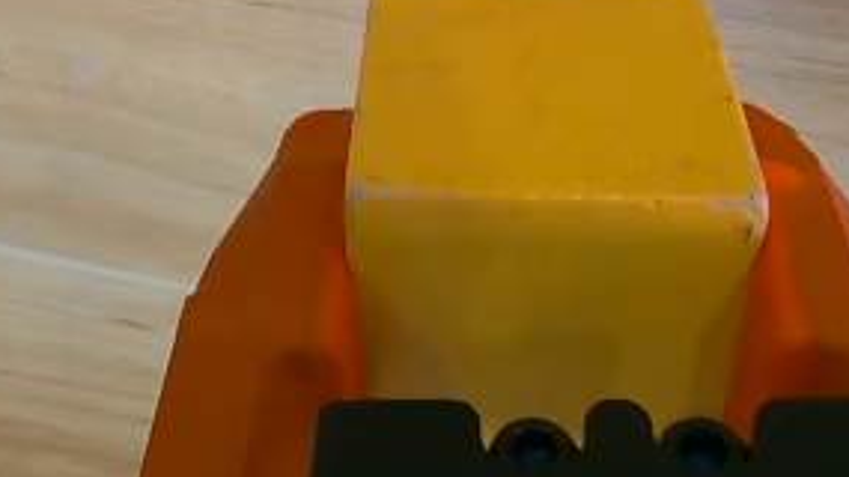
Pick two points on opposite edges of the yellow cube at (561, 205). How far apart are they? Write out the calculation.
Actual span ≈ 4.1 cm
Edge pixels: (346, 202), (766, 209)
Apparent span = √((766 − 346)² + (209 − 202)²) = 420 px
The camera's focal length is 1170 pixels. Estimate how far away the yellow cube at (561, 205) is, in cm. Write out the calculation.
Depth = focal length × actual span / apparent span = 1170 × 4.1 / 420 = 11.4 cm
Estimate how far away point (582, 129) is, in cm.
12.1
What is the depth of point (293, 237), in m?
0.118
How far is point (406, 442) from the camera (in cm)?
8.1
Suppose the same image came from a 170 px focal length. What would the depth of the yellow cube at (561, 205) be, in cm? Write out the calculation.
Depth = focal length × actual span / apparent span = 170 × 4.1 / 420 = 1.7 cm
